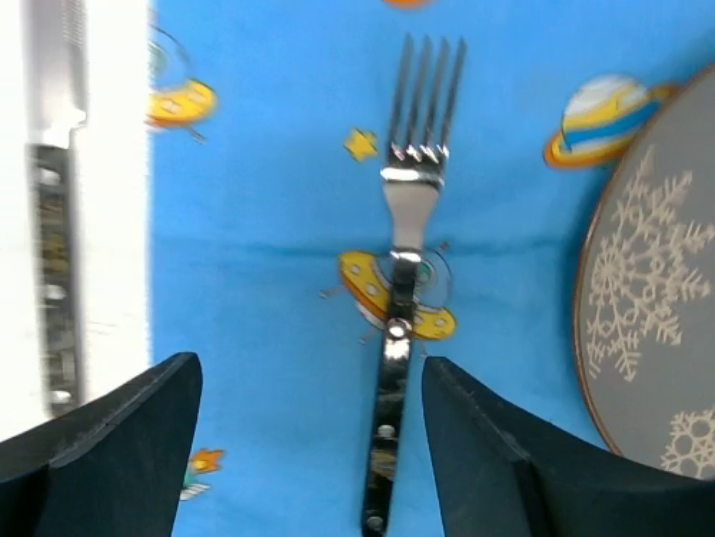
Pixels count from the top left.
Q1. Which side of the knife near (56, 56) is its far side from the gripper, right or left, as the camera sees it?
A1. left

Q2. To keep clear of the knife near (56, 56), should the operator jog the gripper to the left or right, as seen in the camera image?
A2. right

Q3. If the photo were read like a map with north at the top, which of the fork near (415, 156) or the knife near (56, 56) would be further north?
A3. the knife

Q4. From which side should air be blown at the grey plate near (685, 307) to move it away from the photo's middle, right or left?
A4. left

